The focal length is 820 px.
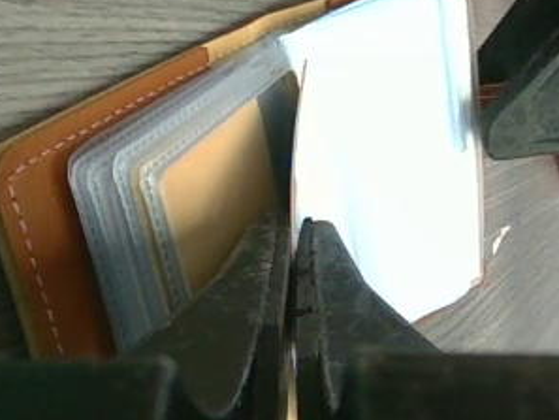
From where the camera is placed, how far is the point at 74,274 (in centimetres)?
12.2

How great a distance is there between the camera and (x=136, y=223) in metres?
0.124

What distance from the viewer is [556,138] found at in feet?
0.711

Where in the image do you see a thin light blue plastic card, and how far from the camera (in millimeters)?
(390, 157), 199 millimeters

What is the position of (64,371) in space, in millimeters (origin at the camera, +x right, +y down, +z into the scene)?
(-9, 7, 35)

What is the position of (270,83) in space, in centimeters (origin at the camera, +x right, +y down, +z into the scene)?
(-0.2, -2.5, 15.7)

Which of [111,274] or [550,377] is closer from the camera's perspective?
[550,377]

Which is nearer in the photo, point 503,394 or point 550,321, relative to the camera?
point 503,394

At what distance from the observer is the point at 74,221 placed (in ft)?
0.398

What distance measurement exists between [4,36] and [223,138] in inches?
1.58

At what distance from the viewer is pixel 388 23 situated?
0.623 feet

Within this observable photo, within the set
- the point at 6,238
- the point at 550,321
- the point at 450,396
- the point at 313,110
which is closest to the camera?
the point at 450,396

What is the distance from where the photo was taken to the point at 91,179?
0.119 m

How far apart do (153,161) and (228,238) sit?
0.025 m

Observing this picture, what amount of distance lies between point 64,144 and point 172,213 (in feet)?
0.065

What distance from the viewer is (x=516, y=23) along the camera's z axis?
233mm

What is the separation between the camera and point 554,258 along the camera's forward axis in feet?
1.449
